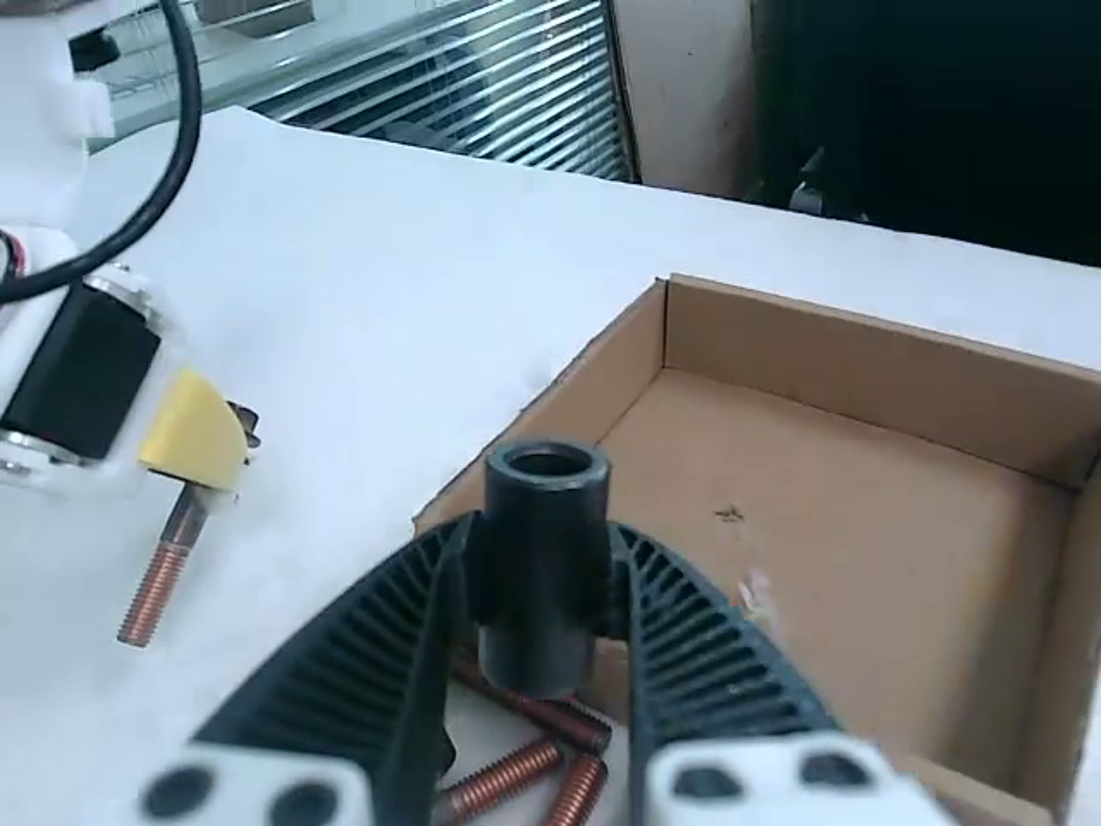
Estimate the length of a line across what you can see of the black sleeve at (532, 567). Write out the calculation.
Actual span ~ 1.9 cm
Endpoints: (488, 565), (611, 573)
Span in pixels = sqrt((611 - 488)**2 + (573 - 565)**2) = 123 px
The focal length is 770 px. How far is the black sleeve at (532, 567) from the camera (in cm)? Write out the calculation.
Depth = focal length * actual span / span in pixels = 770 * 1.9 / 123 = 11.9 cm
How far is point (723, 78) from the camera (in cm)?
142.6
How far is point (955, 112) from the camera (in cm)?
54.9
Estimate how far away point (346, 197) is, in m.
0.449
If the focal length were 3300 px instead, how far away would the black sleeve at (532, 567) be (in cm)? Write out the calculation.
Depth = focal length * actual span / span in pixels = 3300 * 1.9 / 123 = 51.0 cm
